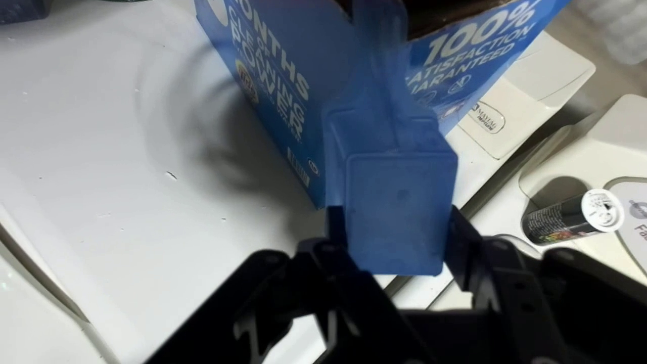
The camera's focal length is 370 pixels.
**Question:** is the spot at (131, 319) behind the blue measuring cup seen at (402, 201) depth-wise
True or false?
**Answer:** true

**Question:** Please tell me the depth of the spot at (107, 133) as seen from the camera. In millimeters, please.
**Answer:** 384 millimeters, roughly.

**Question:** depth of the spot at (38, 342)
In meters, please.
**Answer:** 0.314 meters or so.

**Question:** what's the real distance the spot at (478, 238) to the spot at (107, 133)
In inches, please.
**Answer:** Somewhere around 15.1 inches.

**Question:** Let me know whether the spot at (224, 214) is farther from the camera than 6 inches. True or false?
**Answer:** true

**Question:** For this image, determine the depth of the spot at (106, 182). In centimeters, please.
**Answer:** It's 36.6 centimeters away.

